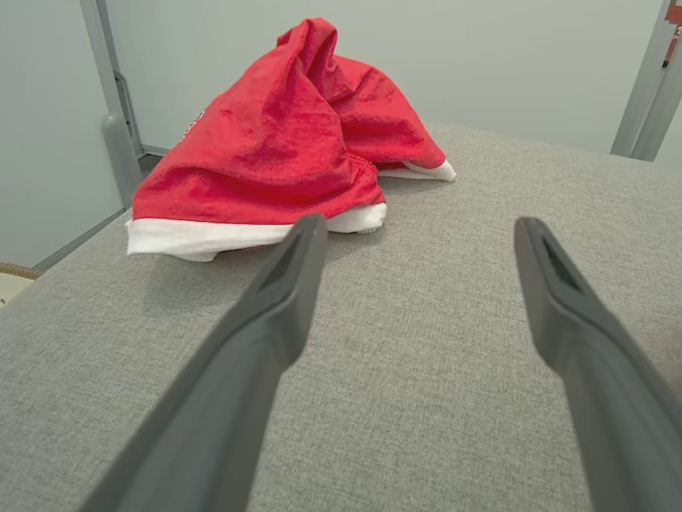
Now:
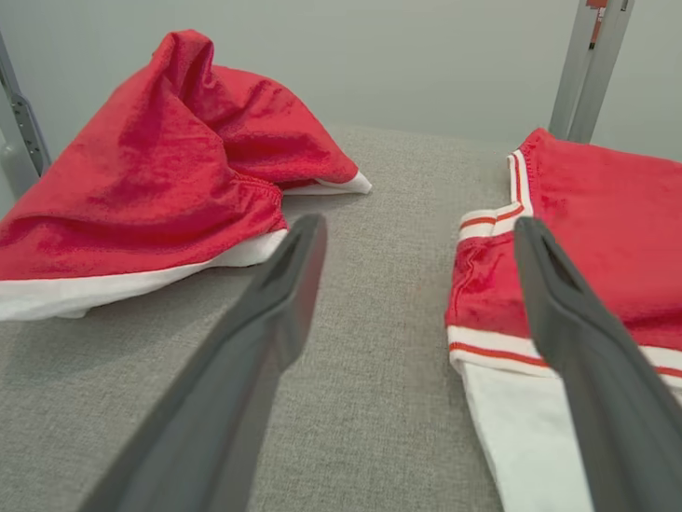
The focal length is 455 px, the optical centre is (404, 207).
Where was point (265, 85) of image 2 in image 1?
[372, 73]
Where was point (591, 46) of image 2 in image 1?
[664, 63]
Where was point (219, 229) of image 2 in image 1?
[333, 196]
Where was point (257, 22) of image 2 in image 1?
[341, 18]
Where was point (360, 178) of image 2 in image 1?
[446, 166]
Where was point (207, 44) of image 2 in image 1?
[332, 32]
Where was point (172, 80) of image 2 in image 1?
[304, 61]
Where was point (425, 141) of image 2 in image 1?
[501, 139]
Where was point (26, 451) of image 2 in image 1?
[166, 367]
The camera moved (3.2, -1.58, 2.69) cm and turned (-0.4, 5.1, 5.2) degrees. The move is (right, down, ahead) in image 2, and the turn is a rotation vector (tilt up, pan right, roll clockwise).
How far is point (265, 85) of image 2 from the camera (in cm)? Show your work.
Match in image 1: (372, 73)
Lens distortion: small
With the camera's turn undone = (372, 73) rotated by (0.4, -5.1, -5.2) degrees = (318, 73)
Disparity in x = 318 - 265 = 53 px
Pixels from centre = 318 - 404 = -86 px
Depth = (focal length * move right - pixels from centre * move ahead) / disparity = (455 * 3.2 - (-86) * 2.69) / 53 = (1456 - (-231.34)) / 53 = 1687.34 / 53 = 31.8 cm
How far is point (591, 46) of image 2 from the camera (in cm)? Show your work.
Match in image 1: (664, 63)
Lens distortion: small
With the camera's turn undone = (664, 63) rotated by (0.4, -5.1, -5.2) degrees = (600, 46)
Disparity in x = 600 - 591 = 9 px, too small to triangulate
Estimated depth: about 70.3 cm
